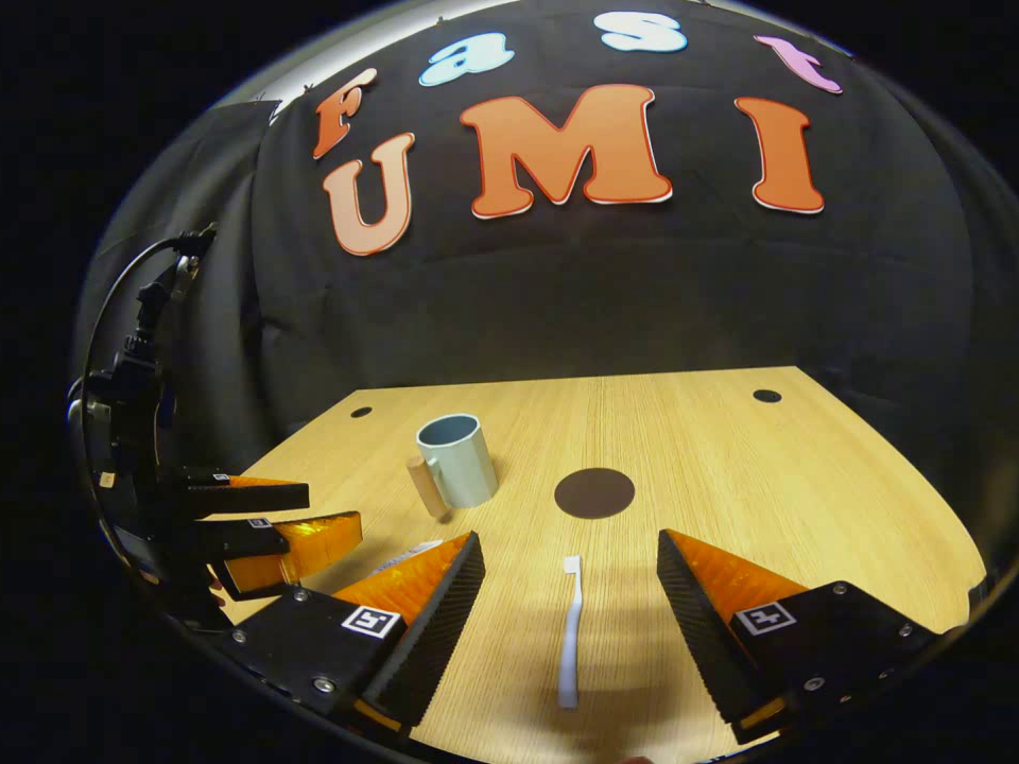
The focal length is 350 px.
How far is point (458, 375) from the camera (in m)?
0.744
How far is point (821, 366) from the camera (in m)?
0.565
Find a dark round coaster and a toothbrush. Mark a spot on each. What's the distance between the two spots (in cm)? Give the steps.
Dark round coaster: pixel (592, 495), depth ≈ 36.0 cm
Toothbrush: pixel (569, 560), depth ≈ 27.9 cm
Difference across the image ≈ 5.5 cm
Depth difference = 36.0 - 27.9 = 8.1 cm
Straight-line distance = sqrt(difference across the image^2 + depth difference^2) = sqrt(5.5^2 + 8.1^2) = 9.8 cm
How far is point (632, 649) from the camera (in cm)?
18.9
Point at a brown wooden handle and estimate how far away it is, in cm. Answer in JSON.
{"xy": [418, 470], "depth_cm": 31.0}
